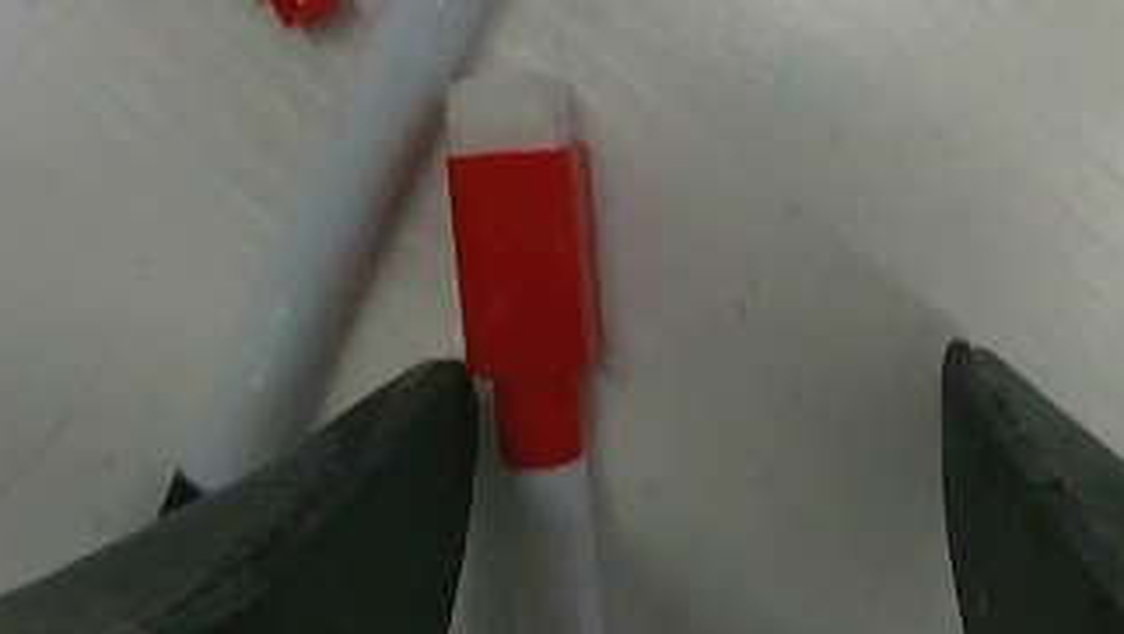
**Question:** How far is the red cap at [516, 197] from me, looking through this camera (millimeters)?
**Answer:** 142 millimeters

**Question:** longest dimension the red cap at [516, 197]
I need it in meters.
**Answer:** 0.034 meters

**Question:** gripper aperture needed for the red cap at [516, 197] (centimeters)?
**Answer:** 1.4 centimeters

